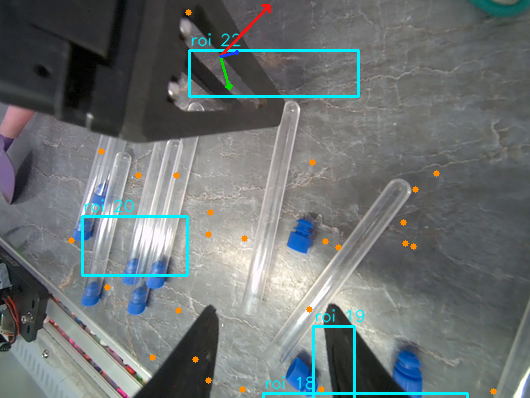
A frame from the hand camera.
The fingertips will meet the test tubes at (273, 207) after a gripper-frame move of 0.1 in right, 0.0 in up and 3.5 in forward.
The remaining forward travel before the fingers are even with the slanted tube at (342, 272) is 2.2 in.
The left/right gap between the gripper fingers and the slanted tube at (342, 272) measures 2.0 in right.
